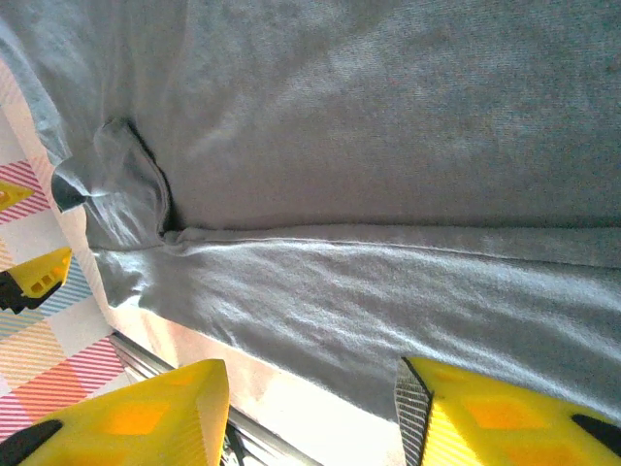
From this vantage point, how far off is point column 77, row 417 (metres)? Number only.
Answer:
0.064
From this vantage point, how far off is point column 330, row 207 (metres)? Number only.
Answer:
0.192
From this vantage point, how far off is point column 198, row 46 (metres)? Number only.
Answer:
0.207
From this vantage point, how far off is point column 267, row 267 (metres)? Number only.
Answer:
0.249
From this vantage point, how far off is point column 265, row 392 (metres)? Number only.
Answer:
0.341
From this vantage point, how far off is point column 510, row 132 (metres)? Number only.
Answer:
0.124
